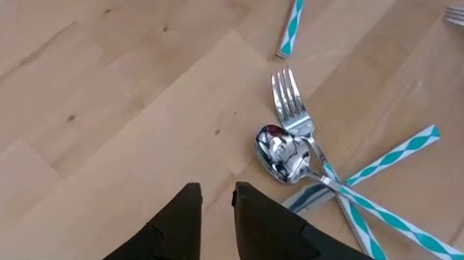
(1) If the patterned handle at (285, 48) were reflected across the gripper in the camera view, which side of the gripper would it end up on, left or right?
Solution: left
(2) If a horizontal line sweeps down the photo from its top edge, which would it touch first, the patterned handle at (285, 48) or the spoon at (283, 152)?
Solution: the patterned handle
